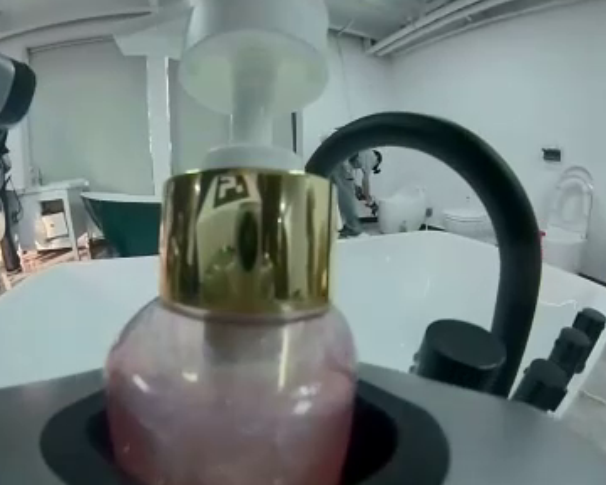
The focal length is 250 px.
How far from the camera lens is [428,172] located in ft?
11.773

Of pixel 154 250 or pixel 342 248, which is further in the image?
pixel 154 250

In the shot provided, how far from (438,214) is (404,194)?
0.579 meters

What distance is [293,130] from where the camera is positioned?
3513 mm

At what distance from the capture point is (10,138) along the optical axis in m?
1.626

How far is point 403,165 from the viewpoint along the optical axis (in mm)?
3982

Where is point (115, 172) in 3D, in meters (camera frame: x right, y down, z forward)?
(-2.328, -0.886, 2.564)

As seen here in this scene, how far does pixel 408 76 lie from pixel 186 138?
3423 millimetres

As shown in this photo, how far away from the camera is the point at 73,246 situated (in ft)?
6.613

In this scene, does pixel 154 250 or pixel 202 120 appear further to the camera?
pixel 202 120

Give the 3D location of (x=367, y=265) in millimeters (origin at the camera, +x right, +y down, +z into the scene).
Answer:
(241, 84, 963)

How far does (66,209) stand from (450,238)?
123.86 inches

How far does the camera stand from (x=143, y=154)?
265.9cm

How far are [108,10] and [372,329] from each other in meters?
3.822

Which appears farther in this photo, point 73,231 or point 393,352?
point 73,231

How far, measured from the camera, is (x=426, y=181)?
3.638 m

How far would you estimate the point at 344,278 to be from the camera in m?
0.941

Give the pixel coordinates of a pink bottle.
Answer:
(234, 415)
